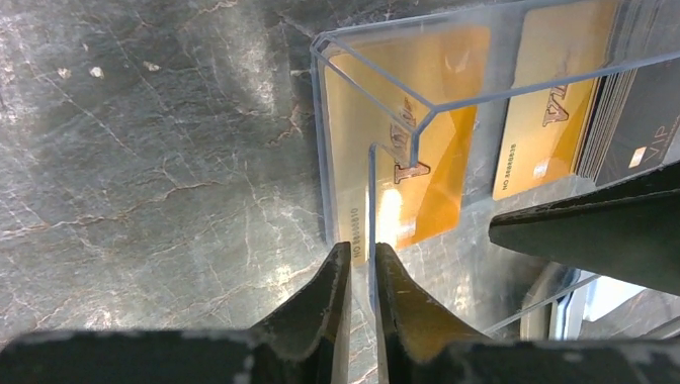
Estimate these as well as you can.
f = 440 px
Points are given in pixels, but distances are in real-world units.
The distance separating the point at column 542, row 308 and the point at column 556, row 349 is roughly 0.24 metres.
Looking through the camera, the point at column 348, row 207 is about 0.18 metres away.
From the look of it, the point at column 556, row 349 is 0.03 metres from the camera.
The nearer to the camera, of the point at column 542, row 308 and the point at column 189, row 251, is the point at column 189, row 251.
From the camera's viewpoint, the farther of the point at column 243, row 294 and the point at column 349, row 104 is the point at column 243, row 294.
